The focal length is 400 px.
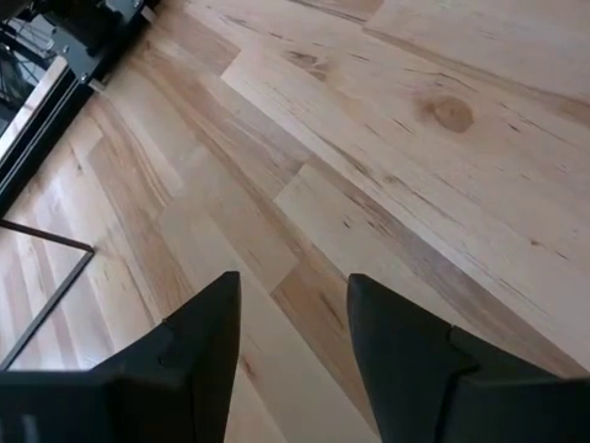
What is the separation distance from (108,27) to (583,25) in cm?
47.3

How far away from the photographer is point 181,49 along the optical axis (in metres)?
0.414

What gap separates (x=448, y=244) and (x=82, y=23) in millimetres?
476

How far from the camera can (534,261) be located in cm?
19.1

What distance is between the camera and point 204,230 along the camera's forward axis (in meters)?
0.306

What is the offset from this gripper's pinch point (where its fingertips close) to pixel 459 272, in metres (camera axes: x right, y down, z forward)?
(0.080, 0.005, 0.096)

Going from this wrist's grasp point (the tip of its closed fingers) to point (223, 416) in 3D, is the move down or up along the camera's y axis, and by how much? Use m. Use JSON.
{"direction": "down", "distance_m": 0.020}

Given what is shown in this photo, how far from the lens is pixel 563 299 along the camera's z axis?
18.1cm

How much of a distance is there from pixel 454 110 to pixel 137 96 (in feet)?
1.109

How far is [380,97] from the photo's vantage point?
0.869 feet

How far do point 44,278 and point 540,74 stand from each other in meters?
0.459

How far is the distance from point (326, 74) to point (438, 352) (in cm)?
26.3

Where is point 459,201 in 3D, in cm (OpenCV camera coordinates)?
(8.6, -1.1, 21.8)

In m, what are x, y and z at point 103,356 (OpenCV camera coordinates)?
(-0.159, 0.112, 0.317)

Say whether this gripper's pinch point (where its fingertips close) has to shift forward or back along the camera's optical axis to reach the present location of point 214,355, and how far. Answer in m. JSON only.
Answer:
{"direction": "back", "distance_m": 0.040}

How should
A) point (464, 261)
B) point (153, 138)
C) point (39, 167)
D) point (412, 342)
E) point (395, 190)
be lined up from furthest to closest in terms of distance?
point (39, 167)
point (153, 138)
point (395, 190)
point (464, 261)
point (412, 342)

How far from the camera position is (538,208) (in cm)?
19.8

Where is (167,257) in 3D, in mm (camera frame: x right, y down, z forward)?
(-104, 30, 317)

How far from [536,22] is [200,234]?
25.1cm

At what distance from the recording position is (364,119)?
265mm

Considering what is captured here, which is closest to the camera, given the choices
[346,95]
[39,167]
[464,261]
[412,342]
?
[412,342]

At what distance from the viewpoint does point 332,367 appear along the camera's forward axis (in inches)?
8.70

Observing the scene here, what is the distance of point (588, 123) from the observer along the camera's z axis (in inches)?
7.87

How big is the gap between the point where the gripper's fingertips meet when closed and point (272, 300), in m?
0.149

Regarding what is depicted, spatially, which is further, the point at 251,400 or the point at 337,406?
the point at 251,400

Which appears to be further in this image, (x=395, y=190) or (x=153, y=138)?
(x=153, y=138)

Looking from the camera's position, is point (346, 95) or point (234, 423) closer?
point (234, 423)
